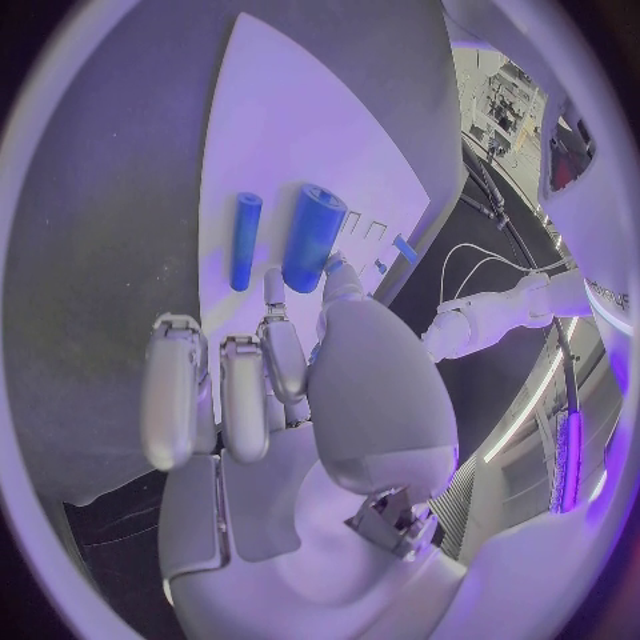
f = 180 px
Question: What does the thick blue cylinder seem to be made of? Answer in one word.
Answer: Plastic

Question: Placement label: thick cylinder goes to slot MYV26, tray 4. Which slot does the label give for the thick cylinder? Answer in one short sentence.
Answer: The label gives slot MYV26.

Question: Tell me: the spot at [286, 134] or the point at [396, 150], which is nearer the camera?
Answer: The spot at [286, 134] is closest.

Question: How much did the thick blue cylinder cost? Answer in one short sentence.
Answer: I can't tell its price from the photo.

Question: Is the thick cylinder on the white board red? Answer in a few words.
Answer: No, it isn't red.

